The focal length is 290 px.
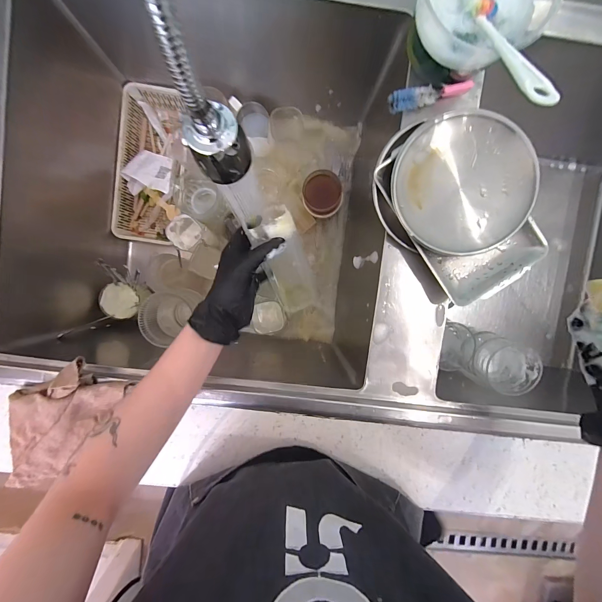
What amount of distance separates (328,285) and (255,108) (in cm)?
38.2

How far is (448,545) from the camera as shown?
122.3cm

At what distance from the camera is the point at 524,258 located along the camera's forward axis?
371 millimetres

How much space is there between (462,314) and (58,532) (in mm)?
740

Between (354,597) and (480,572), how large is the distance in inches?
60.48

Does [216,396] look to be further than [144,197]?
No

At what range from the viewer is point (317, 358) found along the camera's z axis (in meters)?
0.55

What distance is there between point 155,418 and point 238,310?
13.7 cm

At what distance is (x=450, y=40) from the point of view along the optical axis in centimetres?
32.2

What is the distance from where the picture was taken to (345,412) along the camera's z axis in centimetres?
39.7

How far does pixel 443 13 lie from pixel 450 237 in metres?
0.25

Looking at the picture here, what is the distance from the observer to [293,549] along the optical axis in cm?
22.1

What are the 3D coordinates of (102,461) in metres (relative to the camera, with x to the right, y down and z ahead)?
(-0.177, 0.143, 0.260)

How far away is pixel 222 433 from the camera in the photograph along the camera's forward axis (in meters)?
0.40

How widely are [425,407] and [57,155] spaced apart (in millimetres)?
853

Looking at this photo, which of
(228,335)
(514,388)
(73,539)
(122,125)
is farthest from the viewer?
(122,125)

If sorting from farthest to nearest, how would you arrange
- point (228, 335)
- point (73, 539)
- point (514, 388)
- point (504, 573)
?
point (504, 573) → point (514, 388) → point (228, 335) → point (73, 539)

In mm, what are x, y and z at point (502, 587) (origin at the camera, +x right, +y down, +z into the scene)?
(815, 1157, 1180)

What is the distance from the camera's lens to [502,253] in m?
0.38

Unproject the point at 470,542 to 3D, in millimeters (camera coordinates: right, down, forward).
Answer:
(707, 1006, 1219)

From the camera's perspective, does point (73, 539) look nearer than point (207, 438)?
Yes

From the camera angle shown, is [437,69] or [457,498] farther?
[457,498]

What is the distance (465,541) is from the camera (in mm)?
1219
